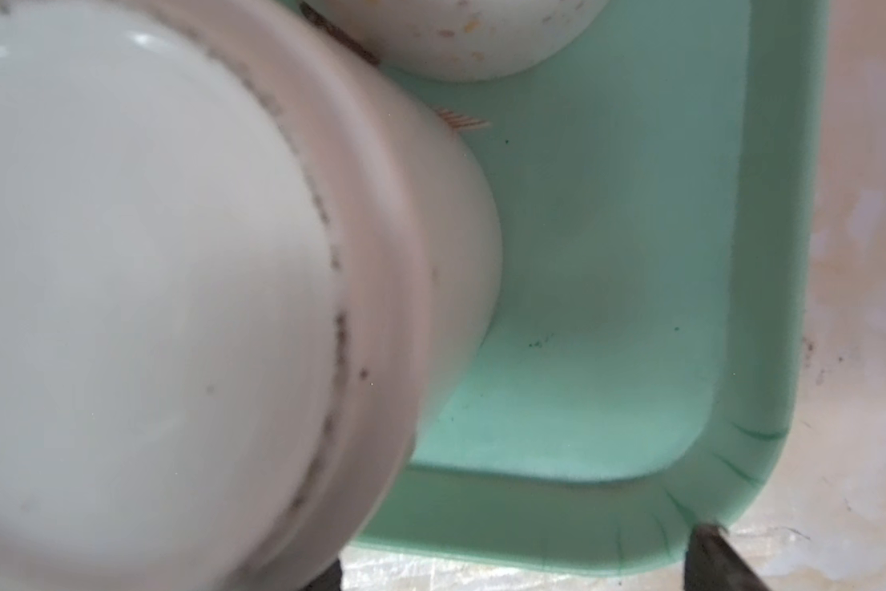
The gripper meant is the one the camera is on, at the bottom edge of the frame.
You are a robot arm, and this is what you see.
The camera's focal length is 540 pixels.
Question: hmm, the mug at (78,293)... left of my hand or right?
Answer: Left.

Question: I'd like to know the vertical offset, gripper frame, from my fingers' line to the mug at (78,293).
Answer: Up 5.7 cm.

